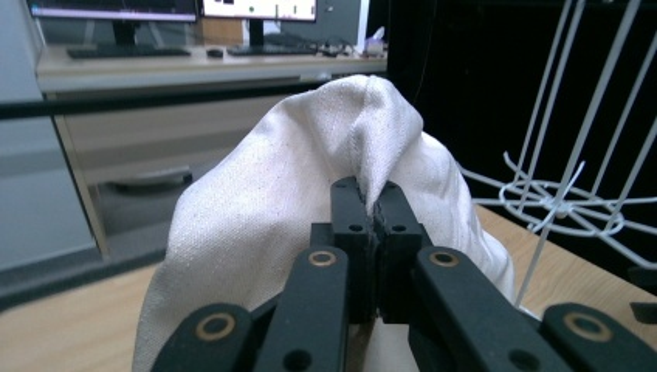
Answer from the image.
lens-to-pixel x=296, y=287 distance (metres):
0.06
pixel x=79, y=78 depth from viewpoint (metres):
1.06
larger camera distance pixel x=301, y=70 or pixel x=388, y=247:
pixel x=301, y=70
